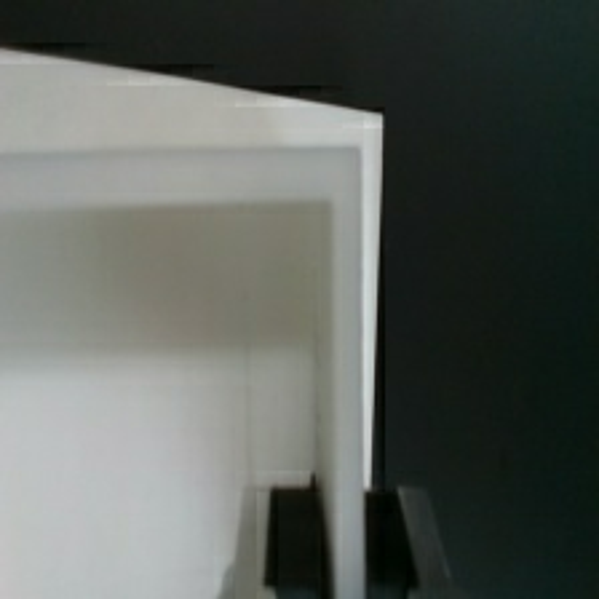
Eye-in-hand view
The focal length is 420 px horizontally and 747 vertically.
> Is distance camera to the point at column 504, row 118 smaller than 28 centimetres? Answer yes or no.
yes
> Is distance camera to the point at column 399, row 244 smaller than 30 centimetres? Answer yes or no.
yes
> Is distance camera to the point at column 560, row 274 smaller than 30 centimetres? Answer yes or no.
yes
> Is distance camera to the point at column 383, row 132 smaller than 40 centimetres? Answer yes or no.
yes
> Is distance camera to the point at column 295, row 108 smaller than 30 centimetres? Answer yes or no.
yes
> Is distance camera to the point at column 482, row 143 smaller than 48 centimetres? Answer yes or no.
yes
